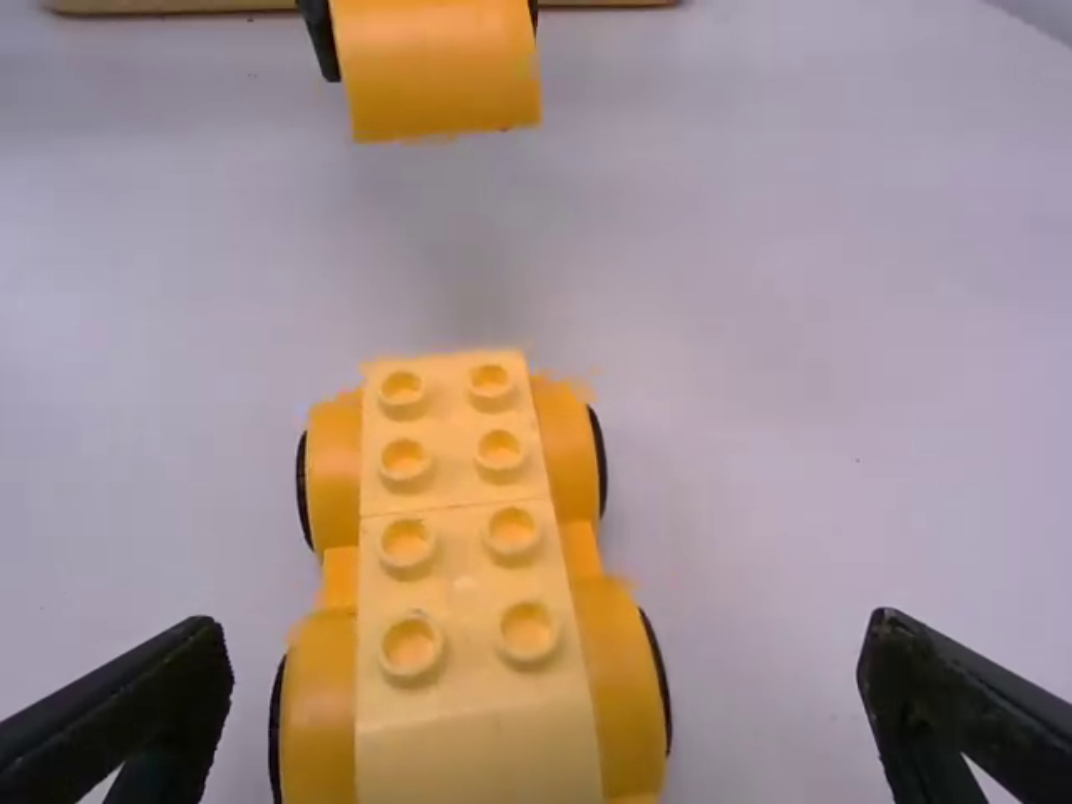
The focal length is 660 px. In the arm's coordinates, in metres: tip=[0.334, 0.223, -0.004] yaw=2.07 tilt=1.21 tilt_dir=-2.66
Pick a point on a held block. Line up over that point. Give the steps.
Held block: pixel (439, 69)
Going straight down, the gripper lands at: (542, 650)
Offset right in the image ≈ -0.019 m
Offset up in the image ≈ 0.078 m
Image right, in the arm's axes = (cos(yaw), sin(yaw)) = (cos(2.07), sin(2.07)) = (-0.479, 0.878)
Image up, in the arm's axes = (-sin(yaw), cos(yaw)) = (-0.878, -0.479)
Move = offset right × image right + offset up × image up = -0.019 × (-0.479, 0.878) + 0.078 × (-0.878, -0.479) = (-0.059, -0.054) m
Target = tip + move = (0.334, 0.223) + (-0.059, -0.054) = (0.275, 0.169) m
Length of the move = √((-0.059)² + (-0.054)²) = 0.080 m
Already lined up (within 0.02 m)? 0.080 ≥ 0.02, so no
